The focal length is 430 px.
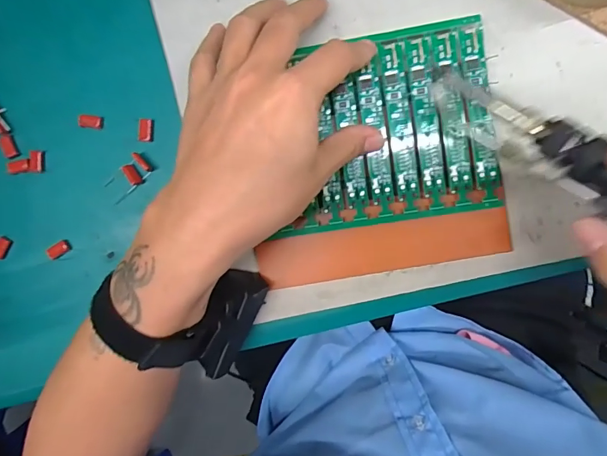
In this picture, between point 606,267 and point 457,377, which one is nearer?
point 606,267

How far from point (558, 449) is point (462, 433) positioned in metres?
0.064

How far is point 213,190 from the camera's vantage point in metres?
0.205

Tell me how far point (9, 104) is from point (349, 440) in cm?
38.0

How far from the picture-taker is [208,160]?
0.211 meters

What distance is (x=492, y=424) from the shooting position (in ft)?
1.090

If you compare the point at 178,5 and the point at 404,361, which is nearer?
the point at 178,5

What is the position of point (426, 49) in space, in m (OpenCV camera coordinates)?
(0.079, -0.114, 0.272)

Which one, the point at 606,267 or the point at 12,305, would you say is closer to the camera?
the point at 606,267

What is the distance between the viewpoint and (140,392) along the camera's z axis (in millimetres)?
269

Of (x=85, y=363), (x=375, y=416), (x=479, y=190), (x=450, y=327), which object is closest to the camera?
(x=85, y=363)

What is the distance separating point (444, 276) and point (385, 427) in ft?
0.512

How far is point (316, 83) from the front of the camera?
0.724 ft

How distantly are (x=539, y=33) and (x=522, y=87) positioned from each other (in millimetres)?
35

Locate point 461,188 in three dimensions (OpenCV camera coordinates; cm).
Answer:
(10.3, -2.6, 27.9)

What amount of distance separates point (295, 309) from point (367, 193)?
0.096 meters

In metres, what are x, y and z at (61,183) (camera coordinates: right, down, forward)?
(-0.179, -0.033, 0.315)

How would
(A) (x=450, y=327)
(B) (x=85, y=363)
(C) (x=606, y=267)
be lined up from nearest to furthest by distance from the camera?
(C) (x=606, y=267) < (B) (x=85, y=363) < (A) (x=450, y=327)

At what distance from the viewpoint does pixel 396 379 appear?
0.402 metres

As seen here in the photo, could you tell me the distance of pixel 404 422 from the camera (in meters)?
0.355

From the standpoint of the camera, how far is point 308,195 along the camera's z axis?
23.1cm

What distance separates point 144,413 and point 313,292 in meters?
0.138

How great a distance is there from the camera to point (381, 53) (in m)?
0.274
